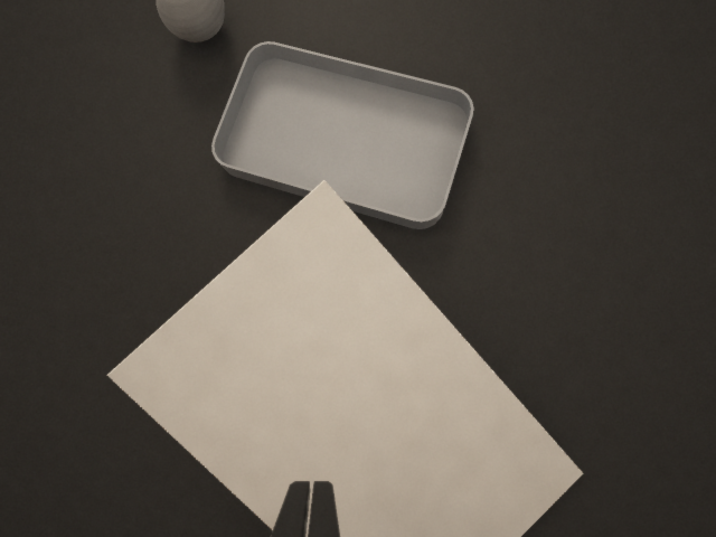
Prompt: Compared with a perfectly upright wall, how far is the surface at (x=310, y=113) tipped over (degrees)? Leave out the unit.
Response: 90

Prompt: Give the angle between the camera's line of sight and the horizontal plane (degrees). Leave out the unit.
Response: 79

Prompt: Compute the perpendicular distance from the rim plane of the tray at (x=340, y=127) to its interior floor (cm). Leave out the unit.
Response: 1.4

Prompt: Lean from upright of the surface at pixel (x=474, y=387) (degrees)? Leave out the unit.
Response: 70

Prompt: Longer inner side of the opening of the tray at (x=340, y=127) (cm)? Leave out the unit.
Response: 13.7

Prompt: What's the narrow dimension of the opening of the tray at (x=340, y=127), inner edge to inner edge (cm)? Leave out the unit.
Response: 8.0

